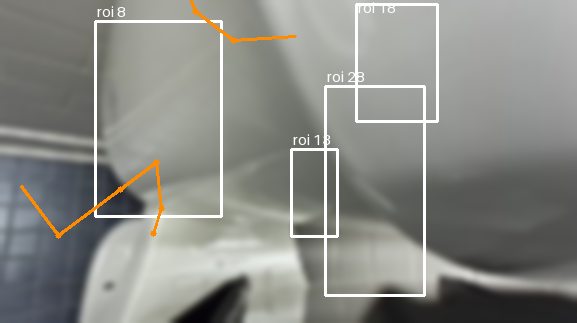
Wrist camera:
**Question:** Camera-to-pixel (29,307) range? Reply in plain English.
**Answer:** 61.0 cm or so.

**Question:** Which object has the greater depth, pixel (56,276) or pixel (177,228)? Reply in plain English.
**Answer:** Pixel (56,276) sits farther back.

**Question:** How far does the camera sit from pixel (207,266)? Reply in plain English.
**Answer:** I'd say 41.9 cm.

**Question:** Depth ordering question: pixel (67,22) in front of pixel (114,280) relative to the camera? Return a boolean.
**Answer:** true

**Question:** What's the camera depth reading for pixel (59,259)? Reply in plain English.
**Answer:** Its depth is about 65.3 cm.

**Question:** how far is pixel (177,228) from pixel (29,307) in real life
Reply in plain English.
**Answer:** It comes to 46.5 cm.

